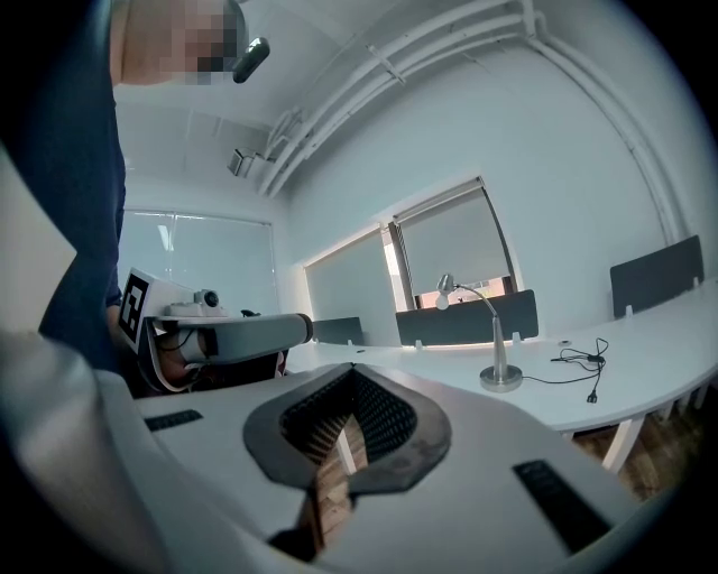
Estimate the distance that separates the spot at column 212, row 333 and the spot at column 342, row 329. Give it in m.
Answer: I'd say 1.48 m.
How far is the spot at column 423, row 198 beyond the spot at column 282, row 397 as seen from the camera? Give it in m.
Answer: The spot at column 423, row 198 is farther by 1.09 m.
How much more distant than the spot at column 212, row 333 is the spot at column 324, row 172? Give it in m.
Answer: 1.63 m.
